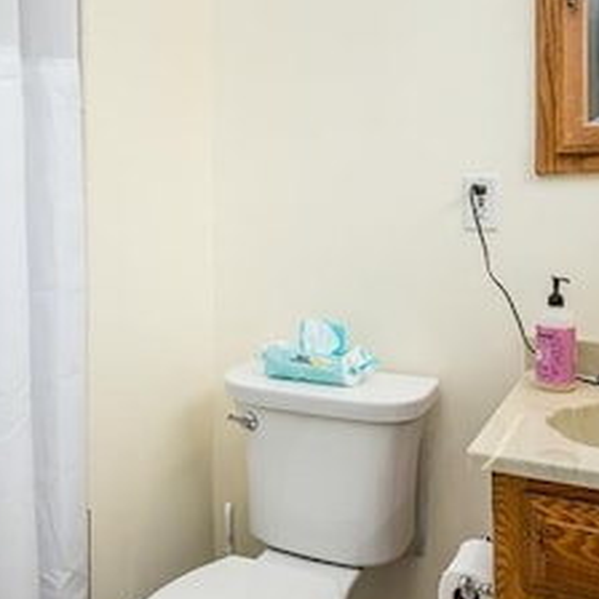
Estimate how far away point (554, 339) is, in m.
1.31
